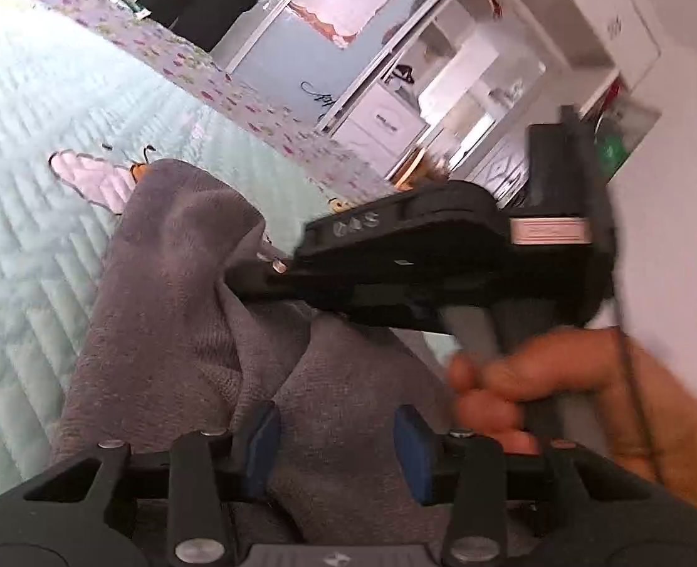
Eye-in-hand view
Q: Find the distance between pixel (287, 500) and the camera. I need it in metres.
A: Approx. 0.134 metres
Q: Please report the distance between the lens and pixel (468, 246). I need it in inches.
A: Approx. 6.6 inches
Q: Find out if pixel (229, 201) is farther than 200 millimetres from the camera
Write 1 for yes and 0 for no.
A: 1
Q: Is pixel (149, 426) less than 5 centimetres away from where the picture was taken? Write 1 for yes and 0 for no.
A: 0
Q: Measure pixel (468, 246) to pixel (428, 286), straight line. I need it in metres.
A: Approx. 0.035 metres
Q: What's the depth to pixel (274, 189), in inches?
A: Approx. 19.2 inches
